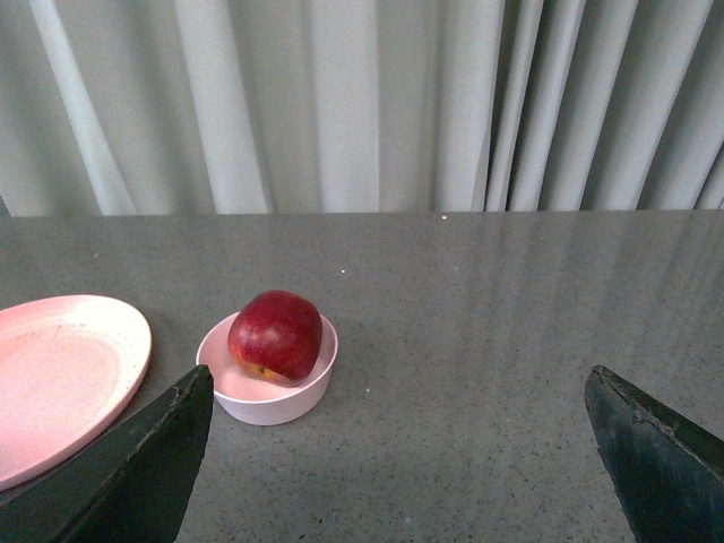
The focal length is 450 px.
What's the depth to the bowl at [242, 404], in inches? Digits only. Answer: 13.6
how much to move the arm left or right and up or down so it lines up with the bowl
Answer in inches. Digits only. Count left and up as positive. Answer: 4.0, -7.4
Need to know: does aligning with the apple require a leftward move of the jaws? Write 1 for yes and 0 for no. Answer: 1
